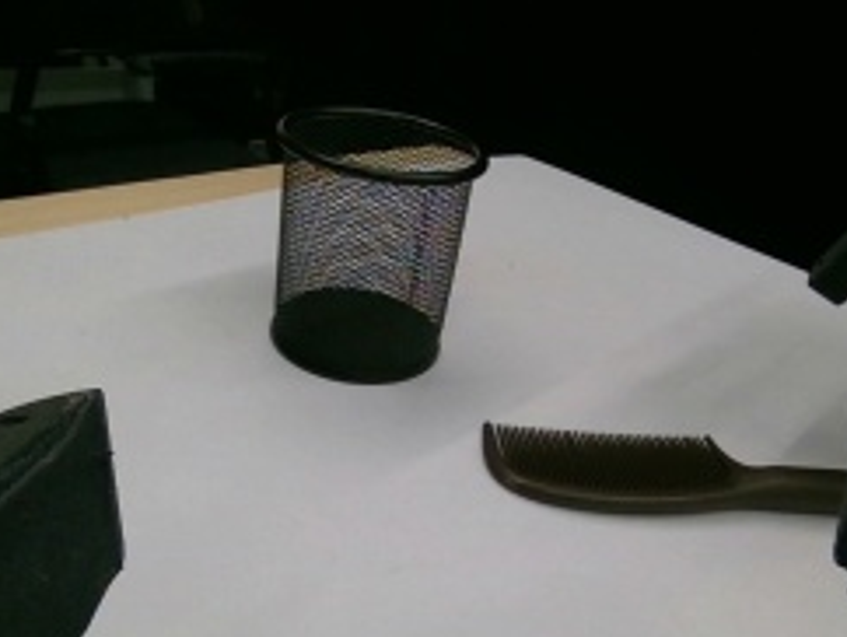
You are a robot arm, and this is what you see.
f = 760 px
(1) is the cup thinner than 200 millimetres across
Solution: yes
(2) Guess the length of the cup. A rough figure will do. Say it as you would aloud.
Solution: one hundred twenty-nine millimetres
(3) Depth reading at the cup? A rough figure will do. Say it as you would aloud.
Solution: two hundred ninety-four millimetres
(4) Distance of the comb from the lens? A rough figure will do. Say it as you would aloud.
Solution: three hundred sixteen millimetres
